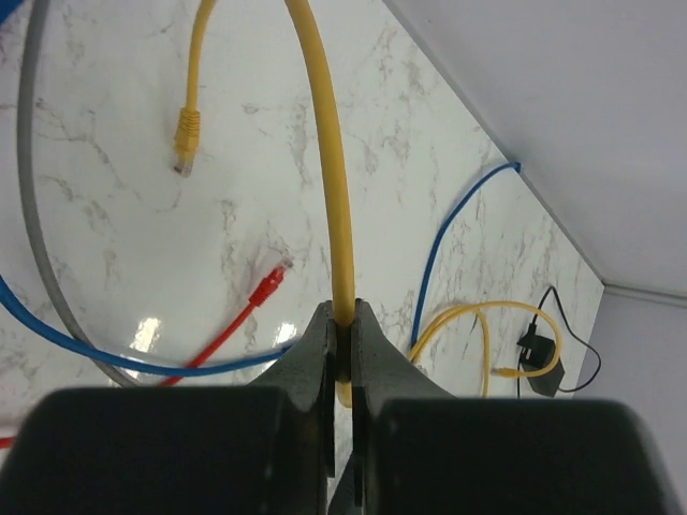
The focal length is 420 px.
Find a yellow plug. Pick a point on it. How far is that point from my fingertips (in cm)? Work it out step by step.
Where the fingertips would meet: at (345, 311), depth ≈ 14.9 cm
Yellow plug: at (187, 138), depth ≈ 27.2 cm
Forward = object depth - fingertip depth = 27.2 - 14.9 = 12.3 cm
Right of the fingertips ≈ -10.4 cm
Down from the fingertips ≈ -9.7 cm
Straight-line distance = sqrt(forward^2 + right^2 + down^2) = sqrt(12.3^2 + (-10.4)^2 + (-9.7)^2) = 18.8 cm
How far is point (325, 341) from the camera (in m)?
0.105
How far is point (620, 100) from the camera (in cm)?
39.6
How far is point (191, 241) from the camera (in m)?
0.292
